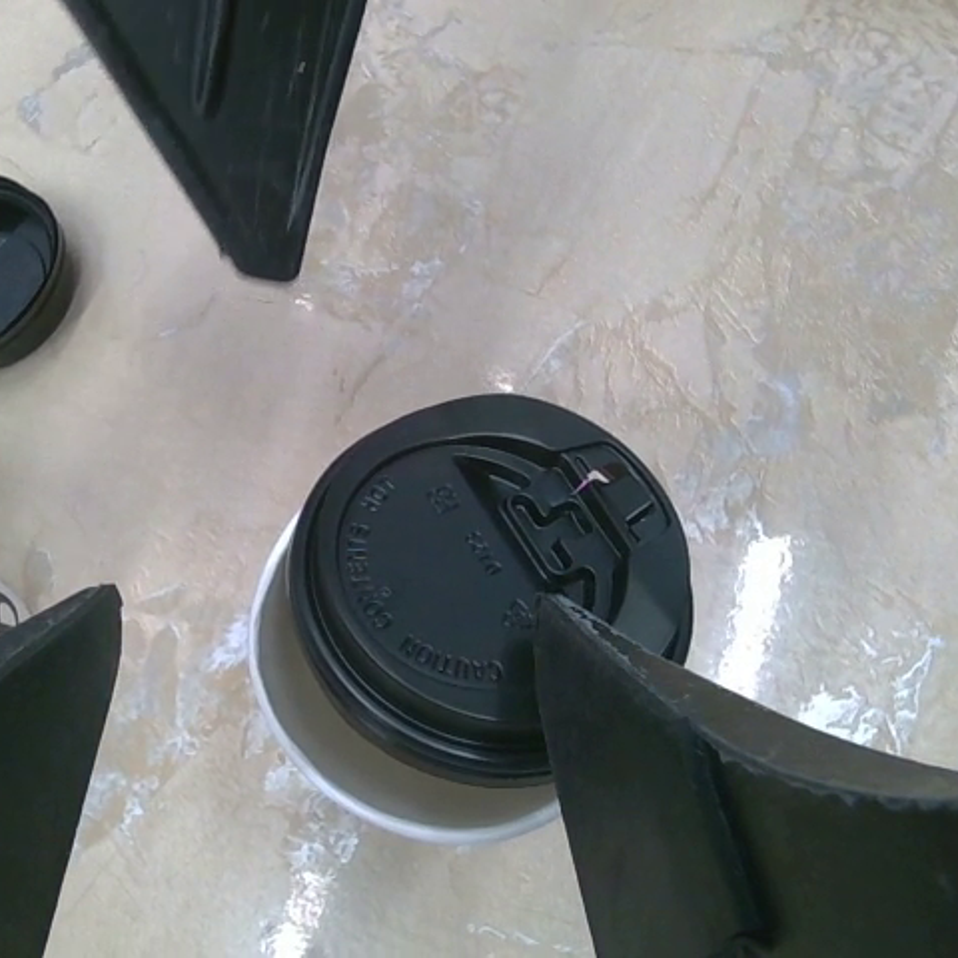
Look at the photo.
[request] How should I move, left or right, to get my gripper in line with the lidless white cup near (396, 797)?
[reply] right
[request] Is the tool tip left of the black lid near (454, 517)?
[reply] yes
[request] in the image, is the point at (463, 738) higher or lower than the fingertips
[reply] lower
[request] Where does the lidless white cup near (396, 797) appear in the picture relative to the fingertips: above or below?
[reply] below
